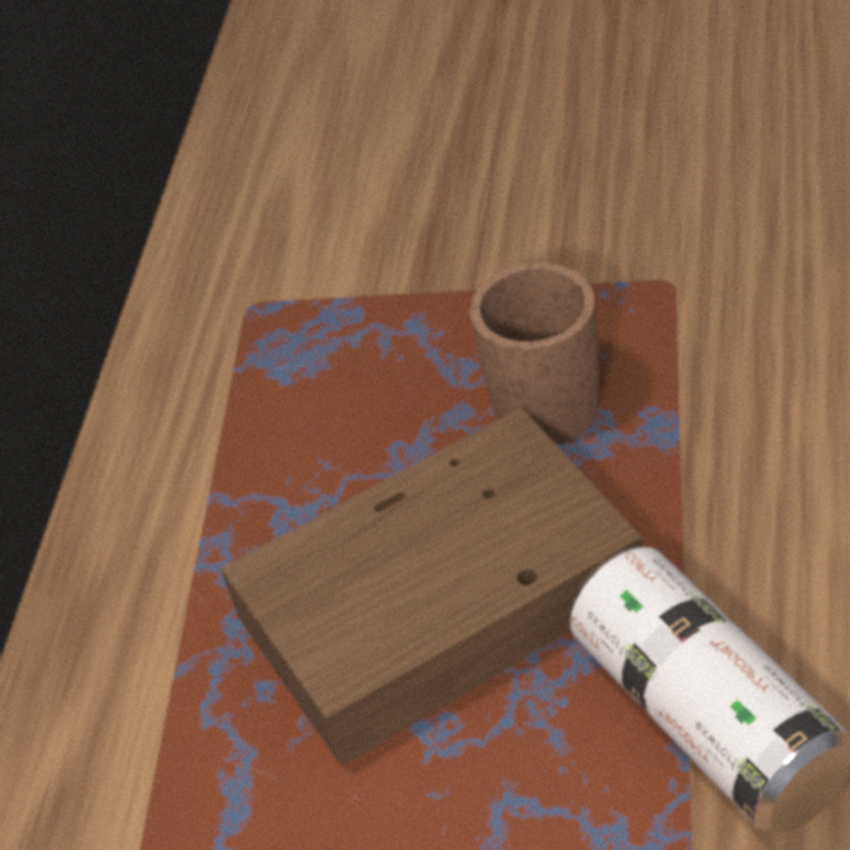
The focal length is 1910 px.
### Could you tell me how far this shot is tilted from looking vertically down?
44°.

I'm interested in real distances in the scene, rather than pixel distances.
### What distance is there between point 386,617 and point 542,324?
0.19 metres.

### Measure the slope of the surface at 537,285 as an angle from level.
89°.

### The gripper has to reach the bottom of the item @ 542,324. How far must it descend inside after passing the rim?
0.07 metres.

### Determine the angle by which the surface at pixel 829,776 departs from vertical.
0°.

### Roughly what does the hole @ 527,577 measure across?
0.01 metres.

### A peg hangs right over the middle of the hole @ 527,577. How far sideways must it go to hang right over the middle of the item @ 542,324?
0.14 metres.

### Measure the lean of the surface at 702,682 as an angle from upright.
65°.

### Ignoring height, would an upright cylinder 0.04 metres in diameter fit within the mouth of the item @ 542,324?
Yep.

